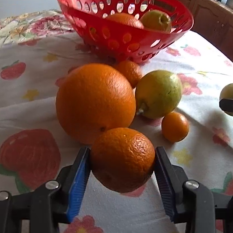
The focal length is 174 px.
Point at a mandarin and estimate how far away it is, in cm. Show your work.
Location: (175, 126)
Endpoints: (166, 114), (182, 139)
Size in the image = √((182 - 166)² + (139 - 114)²) = 30 px
Actual size ≈ 3.5 cm
Distance from the camera = focal length × actual size / size in the image = 174 × 3.5 / 30 = 20.3 cm
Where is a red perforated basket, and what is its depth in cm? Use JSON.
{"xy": [139, 47], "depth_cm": 23.0}
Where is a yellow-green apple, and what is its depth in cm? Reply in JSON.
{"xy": [156, 21], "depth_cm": 27.1}
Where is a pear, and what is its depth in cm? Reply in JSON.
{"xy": [158, 93], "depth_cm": 19.0}
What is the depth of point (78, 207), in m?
0.078
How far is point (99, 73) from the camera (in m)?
0.150
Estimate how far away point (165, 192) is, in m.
0.083
